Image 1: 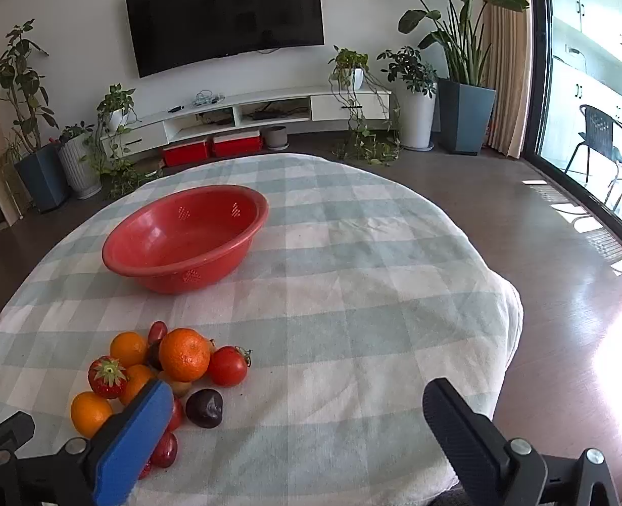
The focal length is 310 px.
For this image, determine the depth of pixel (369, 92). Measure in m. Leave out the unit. 1.80
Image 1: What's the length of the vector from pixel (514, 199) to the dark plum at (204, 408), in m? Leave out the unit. 1.89
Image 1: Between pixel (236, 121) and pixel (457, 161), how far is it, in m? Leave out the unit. 1.53
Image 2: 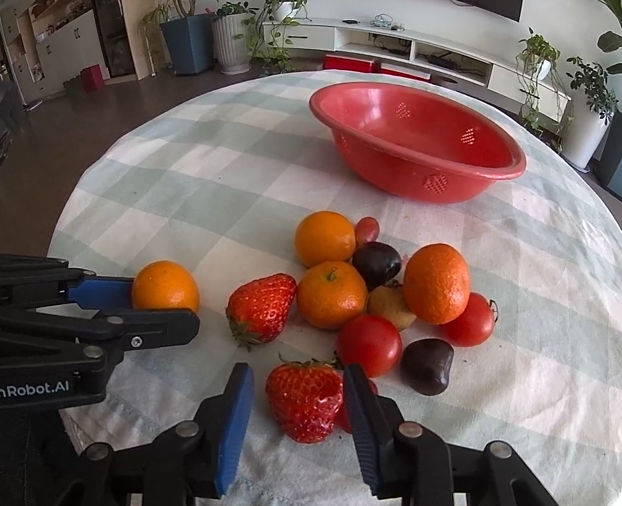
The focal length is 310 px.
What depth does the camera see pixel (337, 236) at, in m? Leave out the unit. 0.18
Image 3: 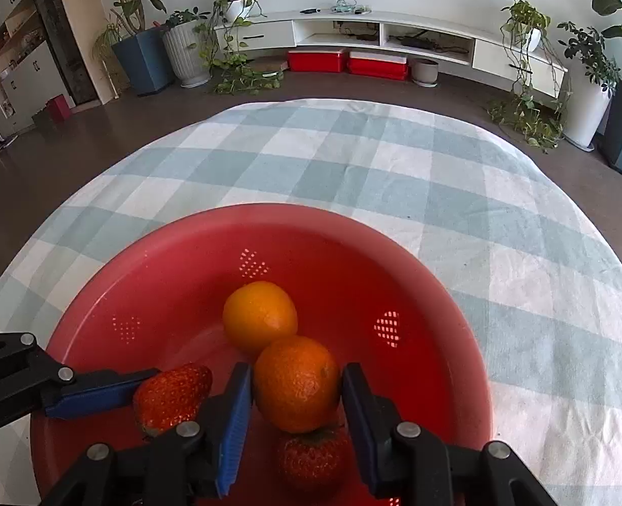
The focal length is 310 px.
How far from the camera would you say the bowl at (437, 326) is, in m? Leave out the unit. 0.11
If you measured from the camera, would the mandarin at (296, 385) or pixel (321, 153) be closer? mandarin at (296, 385)
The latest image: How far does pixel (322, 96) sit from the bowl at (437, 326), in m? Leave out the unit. 1.63
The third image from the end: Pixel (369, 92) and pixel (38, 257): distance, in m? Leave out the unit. 2.35
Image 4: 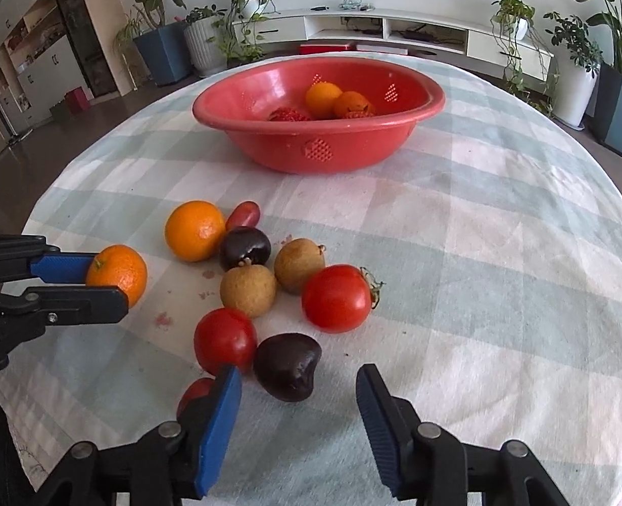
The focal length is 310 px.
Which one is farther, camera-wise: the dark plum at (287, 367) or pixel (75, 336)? pixel (75, 336)
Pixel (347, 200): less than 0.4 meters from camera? Yes.
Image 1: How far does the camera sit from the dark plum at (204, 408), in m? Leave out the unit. 0.19
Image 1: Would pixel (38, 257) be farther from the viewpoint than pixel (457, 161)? No.
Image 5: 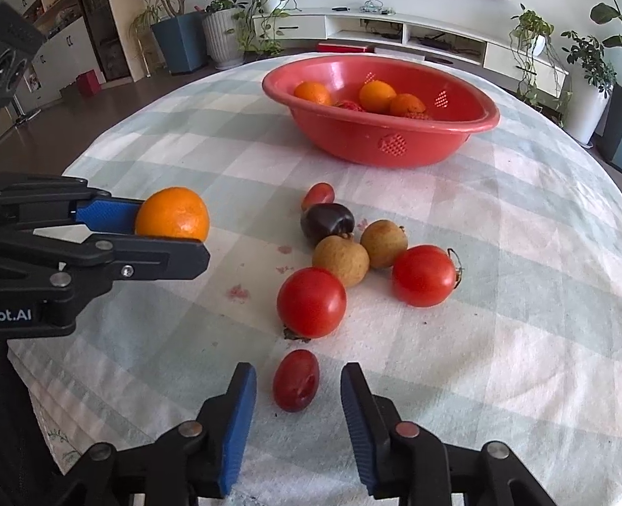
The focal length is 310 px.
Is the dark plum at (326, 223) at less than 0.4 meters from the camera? Yes.
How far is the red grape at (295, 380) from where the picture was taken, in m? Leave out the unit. 0.12
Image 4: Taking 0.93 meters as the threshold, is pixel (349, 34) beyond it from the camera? Yes.
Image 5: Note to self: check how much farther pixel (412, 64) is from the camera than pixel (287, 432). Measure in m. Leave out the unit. 0.17
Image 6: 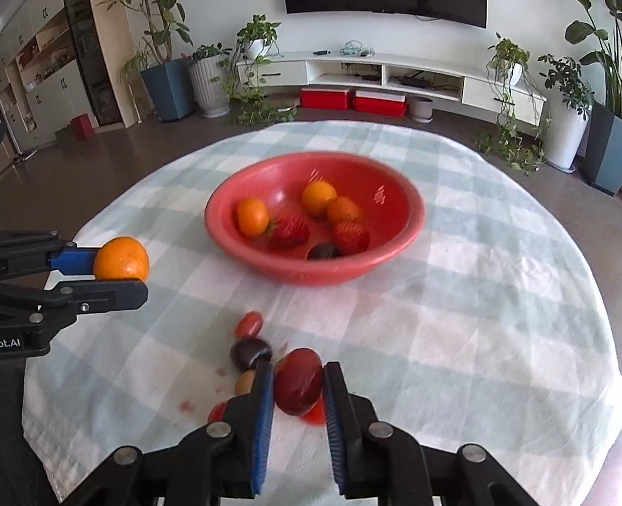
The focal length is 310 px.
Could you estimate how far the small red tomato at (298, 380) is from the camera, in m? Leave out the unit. 0.11
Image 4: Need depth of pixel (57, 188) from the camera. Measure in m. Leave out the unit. 0.29
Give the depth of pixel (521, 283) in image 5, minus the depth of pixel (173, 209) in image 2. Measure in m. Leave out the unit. -0.07
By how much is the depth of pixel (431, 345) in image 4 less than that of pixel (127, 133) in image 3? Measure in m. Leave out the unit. 1.44
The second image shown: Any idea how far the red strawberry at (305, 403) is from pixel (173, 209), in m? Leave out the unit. 0.19
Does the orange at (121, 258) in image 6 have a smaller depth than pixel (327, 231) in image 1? Yes.
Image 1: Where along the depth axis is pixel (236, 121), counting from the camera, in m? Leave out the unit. 1.94
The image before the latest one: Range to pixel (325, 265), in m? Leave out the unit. 0.15
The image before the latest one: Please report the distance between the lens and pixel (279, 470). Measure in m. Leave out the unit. 0.10
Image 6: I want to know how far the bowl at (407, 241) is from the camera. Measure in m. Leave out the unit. 0.22
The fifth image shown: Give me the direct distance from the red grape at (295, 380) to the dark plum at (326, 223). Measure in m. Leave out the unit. 0.08
